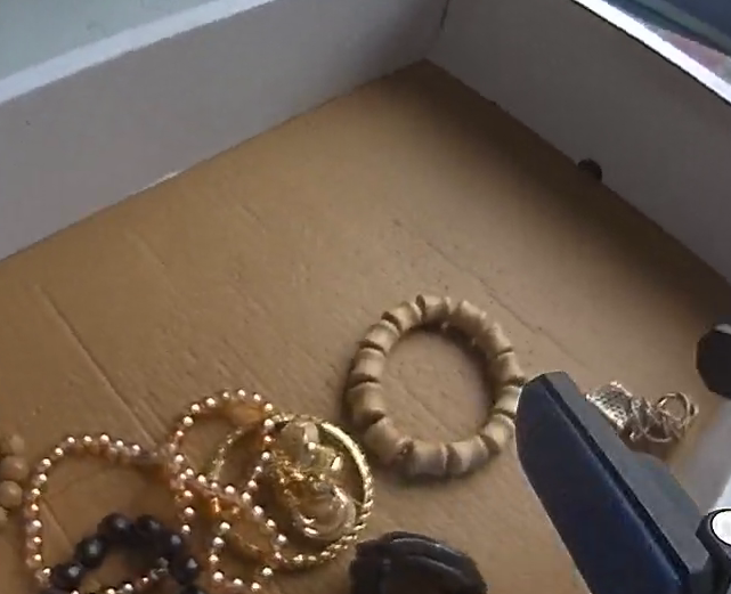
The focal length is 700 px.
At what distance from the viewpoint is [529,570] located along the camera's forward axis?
11.21 inches

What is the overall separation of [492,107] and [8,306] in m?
0.339

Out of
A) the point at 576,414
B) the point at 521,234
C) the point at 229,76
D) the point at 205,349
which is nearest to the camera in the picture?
the point at 576,414

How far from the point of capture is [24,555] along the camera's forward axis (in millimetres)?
240

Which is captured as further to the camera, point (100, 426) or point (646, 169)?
point (646, 169)

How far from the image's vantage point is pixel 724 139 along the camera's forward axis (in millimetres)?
374

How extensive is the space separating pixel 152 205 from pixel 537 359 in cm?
21.7

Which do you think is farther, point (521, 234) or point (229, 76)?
point (521, 234)

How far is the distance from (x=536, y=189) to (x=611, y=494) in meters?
0.363

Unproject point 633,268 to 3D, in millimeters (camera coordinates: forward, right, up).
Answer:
(406, 163, 12)

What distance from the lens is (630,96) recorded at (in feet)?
1.328

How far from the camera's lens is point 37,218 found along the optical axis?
31.7 cm

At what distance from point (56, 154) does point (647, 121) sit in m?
0.340

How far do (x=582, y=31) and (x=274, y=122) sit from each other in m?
0.202

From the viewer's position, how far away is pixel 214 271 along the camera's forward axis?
344mm

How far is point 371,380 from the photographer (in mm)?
312

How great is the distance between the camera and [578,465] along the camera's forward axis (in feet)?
0.316

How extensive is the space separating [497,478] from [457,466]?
0.025m

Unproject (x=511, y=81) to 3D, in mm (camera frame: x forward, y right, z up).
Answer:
(460, 104, 142)

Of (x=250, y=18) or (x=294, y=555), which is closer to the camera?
(x=294, y=555)

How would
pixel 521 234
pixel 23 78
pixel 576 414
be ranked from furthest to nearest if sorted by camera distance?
pixel 521 234 > pixel 23 78 > pixel 576 414

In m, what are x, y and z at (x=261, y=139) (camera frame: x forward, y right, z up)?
(0.408, -0.061, 0.093)

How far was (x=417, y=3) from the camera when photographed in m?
0.436
